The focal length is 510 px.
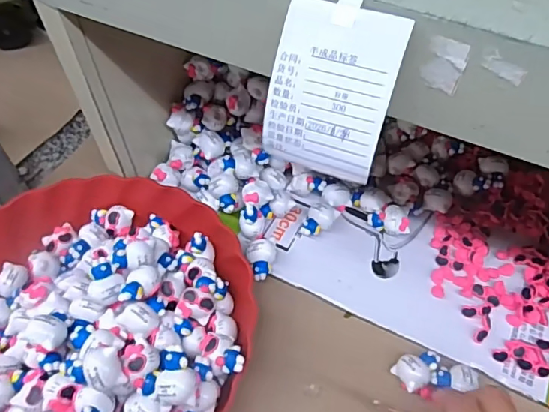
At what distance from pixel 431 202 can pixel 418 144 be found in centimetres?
6.4

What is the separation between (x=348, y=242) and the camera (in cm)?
44.3

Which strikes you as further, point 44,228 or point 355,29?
point 44,228

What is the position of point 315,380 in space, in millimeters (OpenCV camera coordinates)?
(31, 130, 394)

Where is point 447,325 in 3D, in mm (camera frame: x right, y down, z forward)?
(135, 92, 398)

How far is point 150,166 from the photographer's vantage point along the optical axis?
467mm

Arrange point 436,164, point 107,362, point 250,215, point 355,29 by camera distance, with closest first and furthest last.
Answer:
point 355,29 → point 107,362 → point 250,215 → point 436,164

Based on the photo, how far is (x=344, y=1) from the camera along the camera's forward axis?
0.20m

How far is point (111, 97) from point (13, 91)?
245mm

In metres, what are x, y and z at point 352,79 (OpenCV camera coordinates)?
(0.033, -0.053, 0.206)

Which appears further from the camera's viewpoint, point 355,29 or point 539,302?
point 539,302

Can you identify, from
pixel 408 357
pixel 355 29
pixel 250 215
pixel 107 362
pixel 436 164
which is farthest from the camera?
pixel 436 164

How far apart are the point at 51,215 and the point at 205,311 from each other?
0.566ft

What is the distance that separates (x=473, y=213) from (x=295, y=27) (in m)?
0.30

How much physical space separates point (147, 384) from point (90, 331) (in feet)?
0.18

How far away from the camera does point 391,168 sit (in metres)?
0.47

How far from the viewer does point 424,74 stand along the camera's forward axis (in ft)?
0.70

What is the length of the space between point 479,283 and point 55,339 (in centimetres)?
31.7

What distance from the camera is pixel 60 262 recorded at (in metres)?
0.44

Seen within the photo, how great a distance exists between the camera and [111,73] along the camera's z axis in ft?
1.21

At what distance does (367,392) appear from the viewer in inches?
15.12

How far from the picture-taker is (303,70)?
211 mm

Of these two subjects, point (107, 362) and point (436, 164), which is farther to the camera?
point (436, 164)
